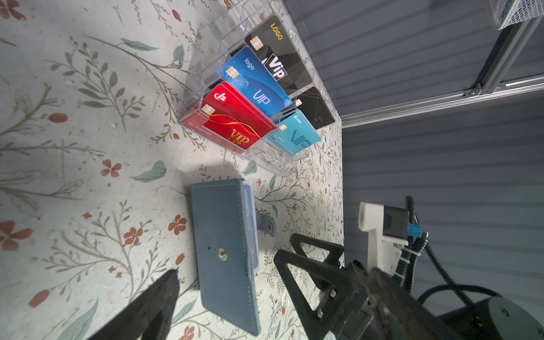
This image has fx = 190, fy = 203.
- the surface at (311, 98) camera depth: 250 mm.
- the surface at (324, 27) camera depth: 494 mm.
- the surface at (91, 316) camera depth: 123 mm.
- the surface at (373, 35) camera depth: 500 mm.
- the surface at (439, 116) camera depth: 681 mm.
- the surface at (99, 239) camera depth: 129 mm.
